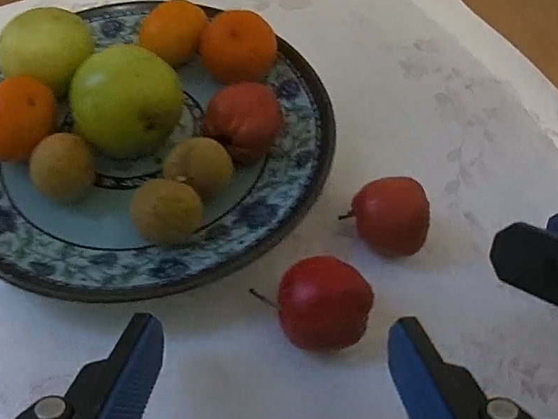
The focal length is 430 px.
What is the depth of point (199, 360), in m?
0.134
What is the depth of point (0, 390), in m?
0.115
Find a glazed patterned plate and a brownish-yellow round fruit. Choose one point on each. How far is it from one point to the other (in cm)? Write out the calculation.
Glazed patterned plate: at (85, 252), depth ≈ 14.2 cm
Brownish-yellow round fruit: at (202, 163), depth ≈ 15.1 cm
Offset across the image ≈ 5.2 cm
Depth offset = 15.1 - 14.2 = 0.9 cm
Straight-line distance = √(offset across the image² + depth offset²) = √(5.2² + 0.9²) = 5.3 cm
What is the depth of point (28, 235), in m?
0.141
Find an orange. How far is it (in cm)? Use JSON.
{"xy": [17, 111], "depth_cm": 14.0}
